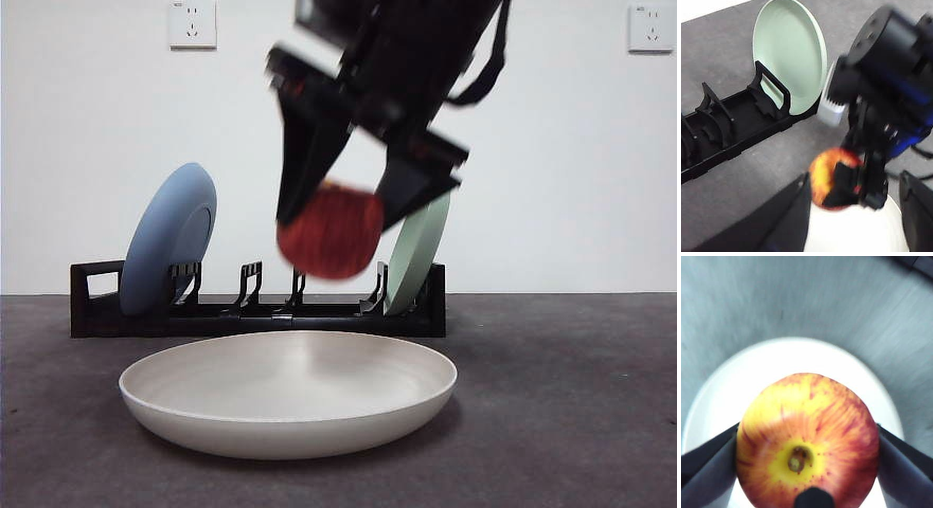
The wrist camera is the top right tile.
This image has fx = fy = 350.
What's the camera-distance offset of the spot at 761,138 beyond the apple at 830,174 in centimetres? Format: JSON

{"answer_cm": 26.5}

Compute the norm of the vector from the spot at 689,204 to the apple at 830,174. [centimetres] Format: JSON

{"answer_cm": 28.3}

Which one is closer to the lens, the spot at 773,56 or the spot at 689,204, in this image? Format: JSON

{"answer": "spot at 689,204"}

